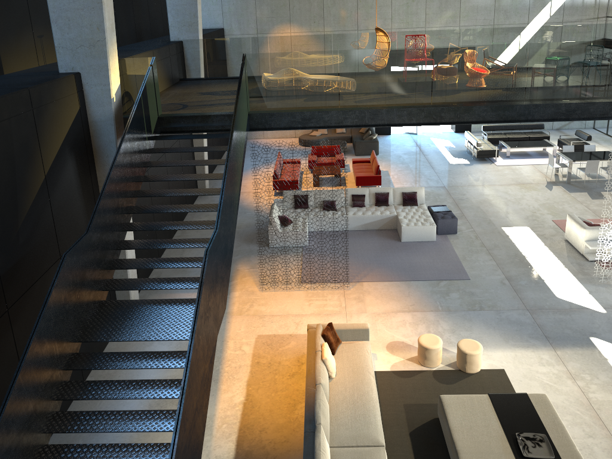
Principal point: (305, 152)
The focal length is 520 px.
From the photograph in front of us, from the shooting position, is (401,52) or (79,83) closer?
(79,83)

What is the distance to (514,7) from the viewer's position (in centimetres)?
2147

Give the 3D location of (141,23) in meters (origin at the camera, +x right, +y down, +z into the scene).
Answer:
(-4.93, -3.89, 15.76)

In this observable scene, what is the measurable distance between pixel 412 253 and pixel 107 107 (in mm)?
7526

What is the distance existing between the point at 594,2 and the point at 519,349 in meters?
17.6

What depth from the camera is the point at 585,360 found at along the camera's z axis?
28.3 ft

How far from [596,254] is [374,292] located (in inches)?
208

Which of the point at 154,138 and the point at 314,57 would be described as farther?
the point at 314,57

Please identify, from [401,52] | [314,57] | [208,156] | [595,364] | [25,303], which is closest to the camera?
[25,303]

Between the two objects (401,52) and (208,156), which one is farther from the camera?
(401,52)

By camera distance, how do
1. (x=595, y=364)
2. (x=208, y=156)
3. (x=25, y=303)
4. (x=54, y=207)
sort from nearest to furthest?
(x=25, y=303)
(x=54, y=207)
(x=595, y=364)
(x=208, y=156)

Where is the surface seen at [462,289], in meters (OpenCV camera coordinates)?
(3.23, 2.82, 10.84)

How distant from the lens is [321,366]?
25.3 feet

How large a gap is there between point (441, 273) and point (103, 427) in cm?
772

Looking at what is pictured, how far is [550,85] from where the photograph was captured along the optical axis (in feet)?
39.5

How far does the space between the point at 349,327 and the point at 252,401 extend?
1.93 metres

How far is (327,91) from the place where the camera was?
16469 mm

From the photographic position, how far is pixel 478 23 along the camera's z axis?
854 inches

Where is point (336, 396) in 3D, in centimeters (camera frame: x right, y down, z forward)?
(43, 350, 754)

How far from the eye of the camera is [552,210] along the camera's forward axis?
14.5 m

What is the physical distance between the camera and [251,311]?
10.4 metres

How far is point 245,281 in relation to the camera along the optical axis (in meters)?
11.5

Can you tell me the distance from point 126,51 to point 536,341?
34.5 feet
